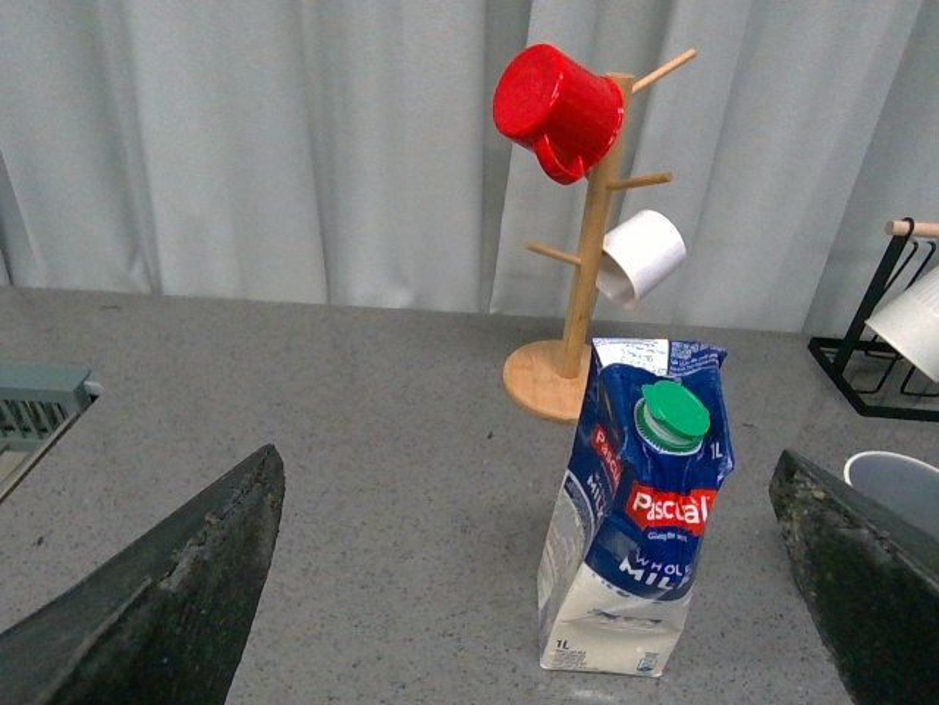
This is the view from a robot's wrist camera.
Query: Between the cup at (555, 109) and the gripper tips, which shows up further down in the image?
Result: the gripper tips
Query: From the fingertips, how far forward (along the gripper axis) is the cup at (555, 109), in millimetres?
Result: 337
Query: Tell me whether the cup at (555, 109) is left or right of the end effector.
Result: right
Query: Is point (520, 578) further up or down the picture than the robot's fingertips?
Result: down
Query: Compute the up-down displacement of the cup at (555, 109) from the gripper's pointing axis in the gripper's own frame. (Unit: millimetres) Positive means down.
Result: -18
